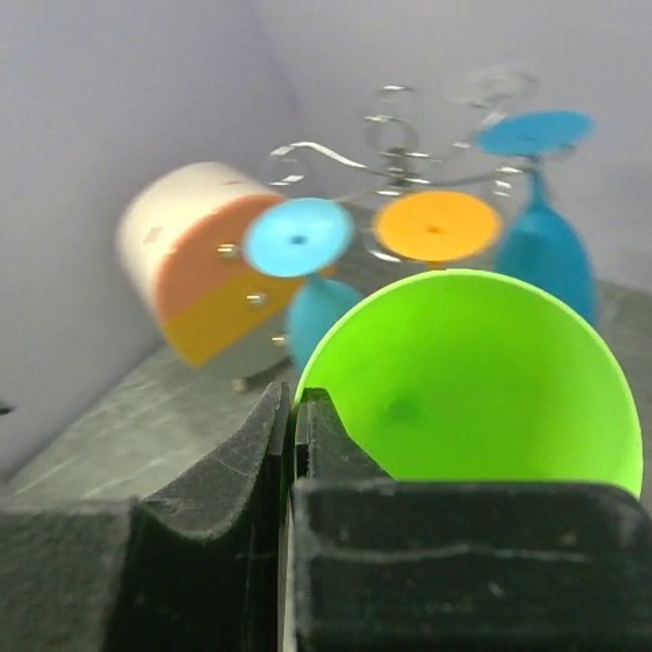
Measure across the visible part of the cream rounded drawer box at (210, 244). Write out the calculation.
Actual span ≈ 28.0 cm
Edges: (169, 174), (280, 361)
Apparent span = √((280 - 169)² + (361 - 174)²) = 217 px
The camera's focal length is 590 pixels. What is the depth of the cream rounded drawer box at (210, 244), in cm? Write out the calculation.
Distance = focal length · actual span / apparent span = 590 · 28.0 / 217 = 76.1 cm
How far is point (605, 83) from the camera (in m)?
0.575
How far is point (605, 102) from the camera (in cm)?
58.8
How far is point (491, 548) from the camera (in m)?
0.031
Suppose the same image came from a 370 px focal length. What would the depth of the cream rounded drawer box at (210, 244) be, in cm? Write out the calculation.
Distance = focal length · actual span / apparent span = 370 · 28.0 / 217 = 47.7 cm
